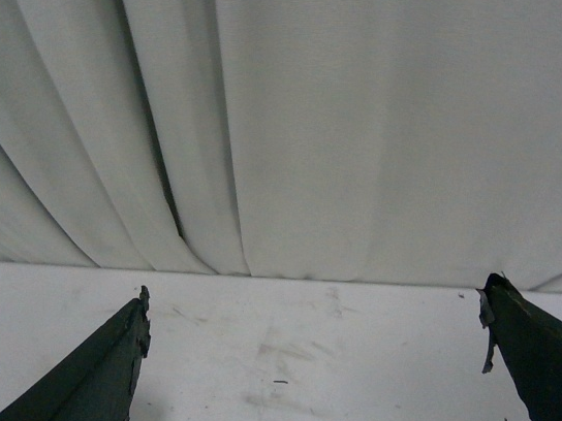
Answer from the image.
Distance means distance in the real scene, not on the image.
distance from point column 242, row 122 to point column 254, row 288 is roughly 25.7 centimeters
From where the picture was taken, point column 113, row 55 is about 30.1 centimeters away.
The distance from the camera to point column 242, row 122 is 32.4 centimeters.
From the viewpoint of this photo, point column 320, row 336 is 46.1 centimeters away.
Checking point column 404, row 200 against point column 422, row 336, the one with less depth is point column 404, row 200.
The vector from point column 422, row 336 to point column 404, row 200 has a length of 17.0 centimeters.
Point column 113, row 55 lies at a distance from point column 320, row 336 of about 34.7 centimeters.
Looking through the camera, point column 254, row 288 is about 51.8 centimeters away.
